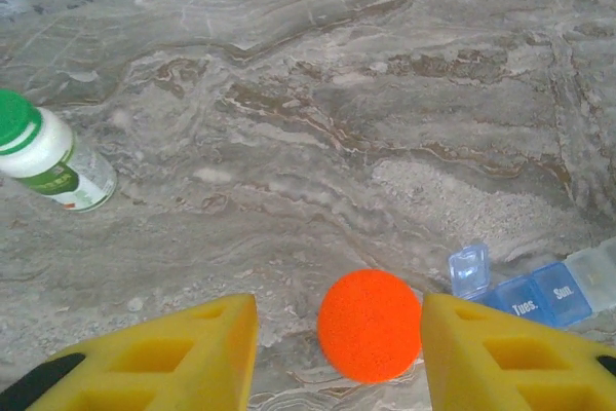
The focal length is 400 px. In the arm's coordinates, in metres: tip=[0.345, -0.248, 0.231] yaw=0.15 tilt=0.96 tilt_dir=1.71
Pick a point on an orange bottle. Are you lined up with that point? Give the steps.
Orange bottle: at (370, 324)
Where the gripper would land if lowered straight down: (338, 353)
Gap right in the picture ≈ 0.015 m
Gap up in the picture ≈ 0.012 m
Picture right, in the arm's axes = (cos(yaw), sin(yaw)) = (cos(0.15), sin(0.15)) = (0.989, 0.149)
Picture up, in the arm's axes = (-sin(yaw), cos(yaw)) = (-0.149, 0.989)
Move = gap right × picture right + gap up × picture up = 0.015 × (0.989, 0.149) + 0.012 × (-0.149, 0.989) = (0.013, 0.014) m
Goal = tip + move = (0.345, -0.248) + (0.013, 0.014) = (0.358, -0.234) m
Length of the move = √(0.013² + 0.014²) = 0.019 m
Lined up (within 0.02 m)? 0.019 < 0.02, so yes
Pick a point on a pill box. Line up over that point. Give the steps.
Pill box: at (534, 293)
Where the gripper would land if lowered straight down: (338, 353)
Gap right in the picture ≈ 0.135 m
Gap up in the picture ≈ 0.043 m
Picture right, in the arm's axes = (cos(yaw), sin(yaw)) = (cos(0.15), sin(0.15)) = (0.989, 0.149)
Picture up, in the arm's axes = (-sin(yaw), cos(yaw)) = (-0.149, 0.989)
Move = gap right × picture right + gap up × picture up = 0.135 × (0.989, 0.149) + 0.043 × (-0.149, 0.989) = (0.127, 0.063) m
Goal = tip + move = (0.345, -0.248) + (0.127, 0.063) = (0.472, -0.185) m
Length of the move = √(0.127² + 0.063²) = 0.142 m
Lined up before moving (within 0.02 m)? 0.142 ≥ 0.02, so no
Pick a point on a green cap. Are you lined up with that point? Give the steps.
Green cap: at (16, 119)
Where the gripper would land if lowered straight down: (338, 353)
Gap right in the picture ≈ -0.198 m
Gap up in the picture ≈ 0.130 m
Picture right, in the arm's axes = (cos(yaw), sin(yaw)) = (cos(0.15), sin(0.15)) = (0.989, 0.149)
Picture up, in the arm's axes = (-sin(yaw), cos(yaw)) = (-0.149, 0.989)
Move = gap right × picture right + gap up × picture up = -0.198 × (0.989, 0.149) + 0.130 × (-0.149, 0.989) = (-0.215, 0.099) m
Goal = tip + move = (0.345, -0.248) + (-0.215, 0.099) = (0.130, -0.149) m
Length of the move = √((-0.215)² + 0.099²) = 0.237 m
Lined up (within 0.02 m)? 0.237 ≥ 0.02, so no
